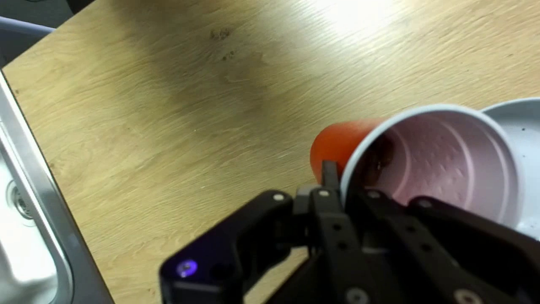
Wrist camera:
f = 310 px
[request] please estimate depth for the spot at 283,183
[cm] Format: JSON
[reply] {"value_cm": 38.6}
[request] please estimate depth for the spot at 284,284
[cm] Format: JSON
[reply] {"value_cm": 8.5}
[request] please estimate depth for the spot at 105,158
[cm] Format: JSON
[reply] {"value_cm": 44.7}
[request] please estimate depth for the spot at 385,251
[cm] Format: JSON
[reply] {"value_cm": 10.1}
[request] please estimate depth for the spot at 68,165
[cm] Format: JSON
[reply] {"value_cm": 46.7}
